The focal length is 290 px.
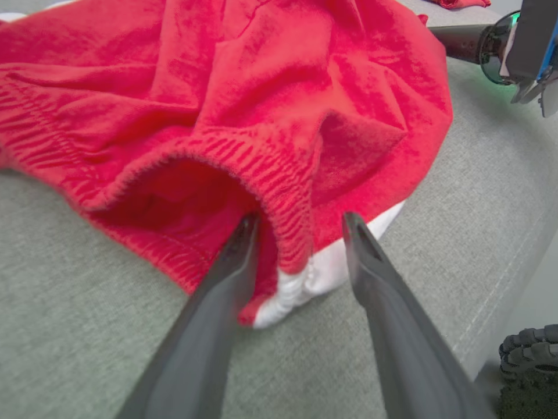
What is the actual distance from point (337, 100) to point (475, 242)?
0.111 m

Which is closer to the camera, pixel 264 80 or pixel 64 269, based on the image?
pixel 64 269

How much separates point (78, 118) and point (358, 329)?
0.495ft

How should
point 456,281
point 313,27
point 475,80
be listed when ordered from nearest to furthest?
point 456,281 → point 313,27 → point 475,80

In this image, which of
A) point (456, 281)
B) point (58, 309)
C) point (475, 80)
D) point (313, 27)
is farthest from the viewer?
point (475, 80)

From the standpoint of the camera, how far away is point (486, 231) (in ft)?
0.469

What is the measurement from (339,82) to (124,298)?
0.166 m

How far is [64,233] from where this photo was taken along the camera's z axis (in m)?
0.116

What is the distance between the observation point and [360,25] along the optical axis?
20.2 centimetres

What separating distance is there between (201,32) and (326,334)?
0.559 ft

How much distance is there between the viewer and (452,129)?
7.66 inches

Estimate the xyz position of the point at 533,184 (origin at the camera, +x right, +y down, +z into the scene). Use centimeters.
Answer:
(17.2, -1.7, 17.0)

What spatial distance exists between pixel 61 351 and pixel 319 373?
87mm

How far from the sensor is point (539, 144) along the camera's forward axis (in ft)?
0.644

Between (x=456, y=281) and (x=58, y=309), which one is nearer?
(x=58, y=309)

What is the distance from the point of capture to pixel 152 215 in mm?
122

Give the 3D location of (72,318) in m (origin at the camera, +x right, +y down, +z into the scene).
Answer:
(-0.071, 0.037, 0.100)

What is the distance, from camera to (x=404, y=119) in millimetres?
165

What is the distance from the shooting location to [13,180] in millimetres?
126

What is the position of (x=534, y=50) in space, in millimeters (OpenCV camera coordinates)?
(163, -103, 160)

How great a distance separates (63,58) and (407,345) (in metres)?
0.194

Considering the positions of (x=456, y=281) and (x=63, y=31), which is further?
(x=63, y=31)

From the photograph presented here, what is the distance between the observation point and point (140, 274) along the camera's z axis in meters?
0.112
